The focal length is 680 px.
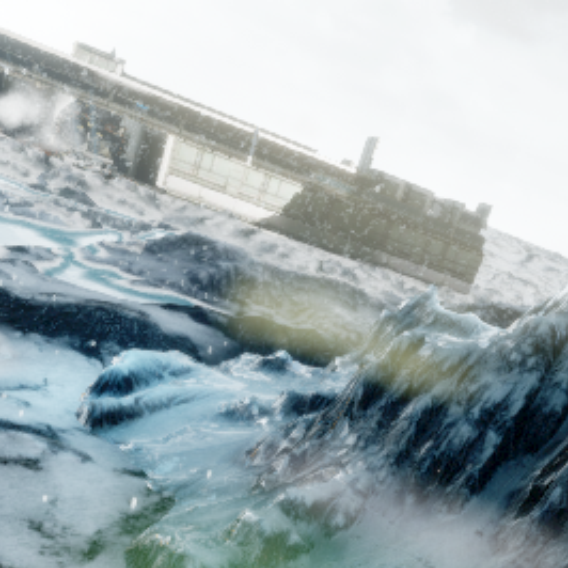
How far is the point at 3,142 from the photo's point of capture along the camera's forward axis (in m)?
34.1

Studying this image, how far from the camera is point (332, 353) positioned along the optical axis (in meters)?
16.2

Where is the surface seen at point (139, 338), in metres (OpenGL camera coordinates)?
(-2.79, -1.19, -14.14)

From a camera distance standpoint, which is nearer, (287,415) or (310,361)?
(287,415)

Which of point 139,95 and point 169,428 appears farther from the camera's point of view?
point 139,95

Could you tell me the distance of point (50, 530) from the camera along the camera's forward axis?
722 cm

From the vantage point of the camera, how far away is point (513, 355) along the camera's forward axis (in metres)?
7.43

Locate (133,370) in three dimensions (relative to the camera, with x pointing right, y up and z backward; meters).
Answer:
(-2.42, -1.50, -11.57)

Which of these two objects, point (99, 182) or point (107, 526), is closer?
point (107, 526)

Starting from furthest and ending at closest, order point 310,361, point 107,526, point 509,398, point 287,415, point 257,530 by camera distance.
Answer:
point 310,361, point 287,415, point 107,526, point 509,398, point 257,530

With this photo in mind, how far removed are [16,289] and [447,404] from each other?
10.8m

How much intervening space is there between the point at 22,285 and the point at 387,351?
10.2 metres

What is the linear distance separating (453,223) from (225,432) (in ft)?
108

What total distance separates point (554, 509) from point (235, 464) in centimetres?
447

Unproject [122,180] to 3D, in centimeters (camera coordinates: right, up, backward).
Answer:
(-737, 450, -3532)

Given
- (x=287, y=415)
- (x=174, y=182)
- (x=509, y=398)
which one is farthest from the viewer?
(x=174, y=182)

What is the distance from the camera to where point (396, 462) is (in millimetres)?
6934

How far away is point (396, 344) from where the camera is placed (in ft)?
26.3

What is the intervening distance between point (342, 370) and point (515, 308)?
1885 centimetres

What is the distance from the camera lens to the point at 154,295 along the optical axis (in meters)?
20.5

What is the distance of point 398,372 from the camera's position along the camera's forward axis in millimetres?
7913

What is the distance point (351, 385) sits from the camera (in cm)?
817

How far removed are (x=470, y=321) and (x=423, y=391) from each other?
171 inches
